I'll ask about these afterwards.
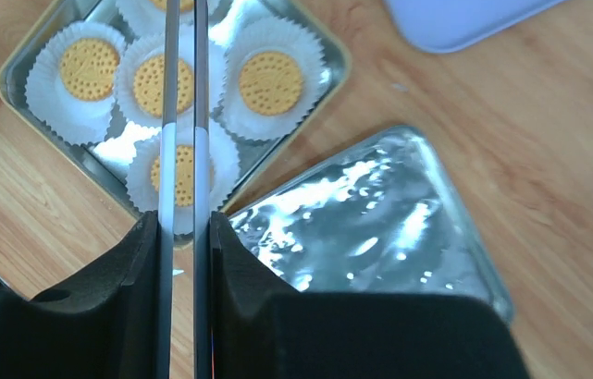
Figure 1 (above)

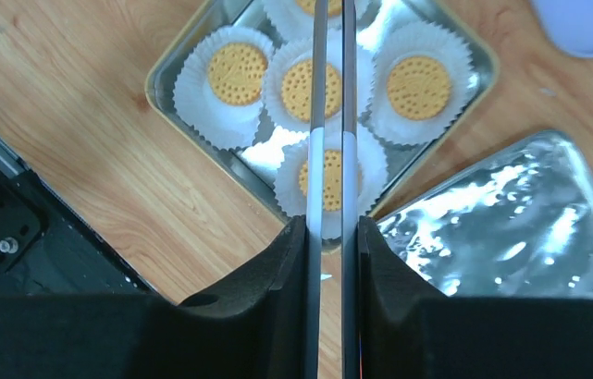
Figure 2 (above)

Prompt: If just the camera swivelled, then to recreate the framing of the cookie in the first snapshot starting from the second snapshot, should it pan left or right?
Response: right

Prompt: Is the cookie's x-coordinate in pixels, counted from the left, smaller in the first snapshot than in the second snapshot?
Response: yes

